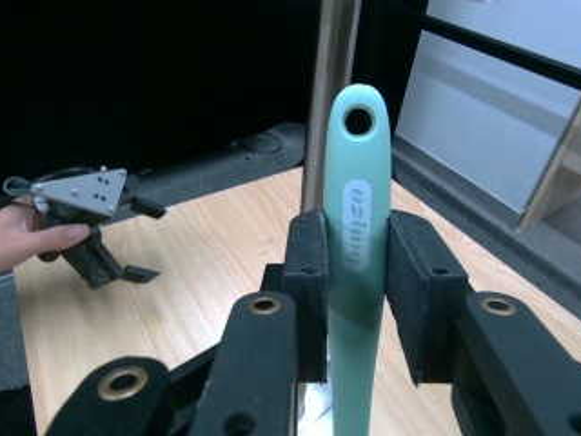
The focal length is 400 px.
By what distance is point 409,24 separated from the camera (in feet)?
4.398

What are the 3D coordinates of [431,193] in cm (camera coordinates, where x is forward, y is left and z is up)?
(174.1, -63.9, 11.1)

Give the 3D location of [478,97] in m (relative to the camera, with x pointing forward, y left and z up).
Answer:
(1.490, -0.740, 0.475)

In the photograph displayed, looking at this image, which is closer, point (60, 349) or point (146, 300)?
point (60, 349)

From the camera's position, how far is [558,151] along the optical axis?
4.315 feet

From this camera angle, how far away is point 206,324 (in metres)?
0.485

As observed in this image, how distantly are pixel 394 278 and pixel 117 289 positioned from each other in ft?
1.641

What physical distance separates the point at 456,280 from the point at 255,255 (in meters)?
0.509

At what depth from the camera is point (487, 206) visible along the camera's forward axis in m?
1.602

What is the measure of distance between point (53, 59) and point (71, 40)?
0.080 m

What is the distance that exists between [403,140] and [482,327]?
6.452ft

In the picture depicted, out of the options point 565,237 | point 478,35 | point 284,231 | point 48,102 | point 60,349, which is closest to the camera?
point 60,349

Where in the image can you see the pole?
(329, 100)

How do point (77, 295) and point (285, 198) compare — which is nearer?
point (77, 295)

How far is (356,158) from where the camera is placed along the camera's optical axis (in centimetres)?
9.3

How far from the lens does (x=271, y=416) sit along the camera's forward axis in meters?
0.047

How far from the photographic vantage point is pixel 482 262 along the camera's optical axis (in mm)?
569

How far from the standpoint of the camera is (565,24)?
1156 millimetres

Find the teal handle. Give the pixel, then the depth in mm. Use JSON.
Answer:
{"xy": [356, 209], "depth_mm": 97}
